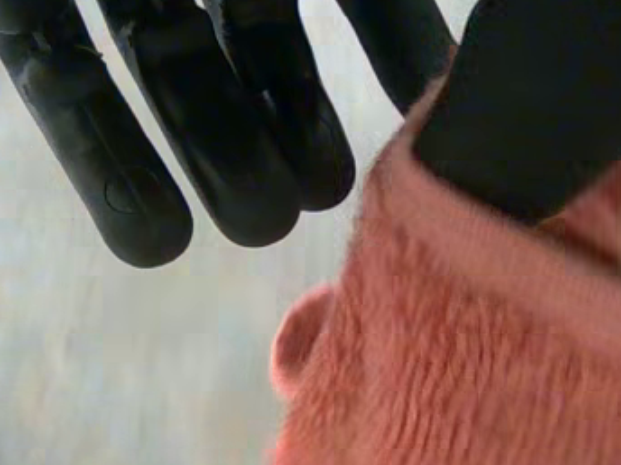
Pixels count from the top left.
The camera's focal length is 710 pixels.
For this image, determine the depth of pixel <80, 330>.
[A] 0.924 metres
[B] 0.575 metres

B

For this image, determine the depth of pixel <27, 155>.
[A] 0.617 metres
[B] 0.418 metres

A

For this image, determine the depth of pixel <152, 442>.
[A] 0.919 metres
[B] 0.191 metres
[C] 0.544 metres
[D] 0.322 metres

C

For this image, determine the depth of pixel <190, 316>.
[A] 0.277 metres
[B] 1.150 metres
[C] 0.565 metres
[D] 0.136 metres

C

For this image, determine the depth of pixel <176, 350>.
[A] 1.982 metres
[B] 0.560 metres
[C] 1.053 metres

B

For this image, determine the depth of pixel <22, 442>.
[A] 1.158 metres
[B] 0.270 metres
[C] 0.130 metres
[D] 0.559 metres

D

